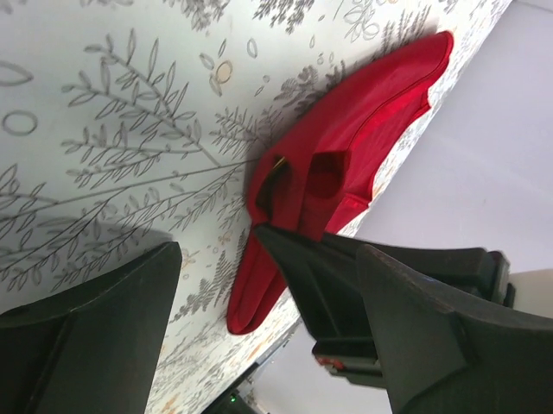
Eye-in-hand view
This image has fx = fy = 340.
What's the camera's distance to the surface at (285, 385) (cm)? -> Approximately 85.2 centimeters
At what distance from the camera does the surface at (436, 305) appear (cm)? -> Approximately 8.0 centimeters
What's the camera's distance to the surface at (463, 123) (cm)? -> Approximately 59.9 centimeters
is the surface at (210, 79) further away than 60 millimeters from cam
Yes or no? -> Yes
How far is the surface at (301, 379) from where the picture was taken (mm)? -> Approximately 830 millimeters
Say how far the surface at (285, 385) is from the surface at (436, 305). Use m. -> Approximately 0.879 meters
